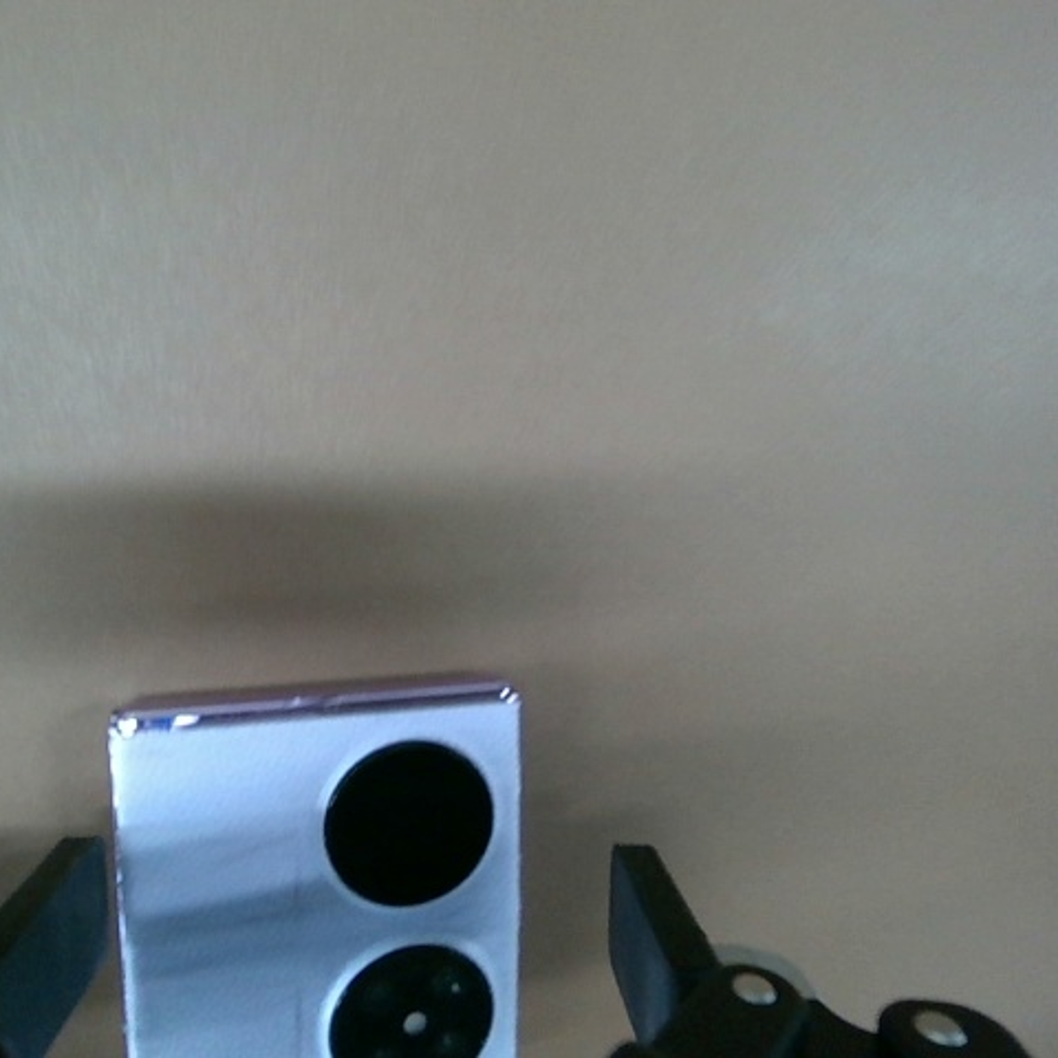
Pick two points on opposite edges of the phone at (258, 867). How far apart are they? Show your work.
Actual span ~ 7.2 cm
Endpoints: (117, 867), (519, 867)
Span in pixels = 519 - 117 = 402 px
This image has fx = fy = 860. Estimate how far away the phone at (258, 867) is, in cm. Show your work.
Distance = focal length * actual span / span in pixels = 860 * 7.2 / 402 = 15.4 cm
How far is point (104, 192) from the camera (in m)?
0.149
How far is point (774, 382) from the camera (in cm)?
18.6
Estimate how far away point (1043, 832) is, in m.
0.222
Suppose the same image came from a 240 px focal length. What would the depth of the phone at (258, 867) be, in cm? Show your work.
Distance = focal length * actual span / span in pixels = 240 * 7.2 / 402 = 4.3 cm
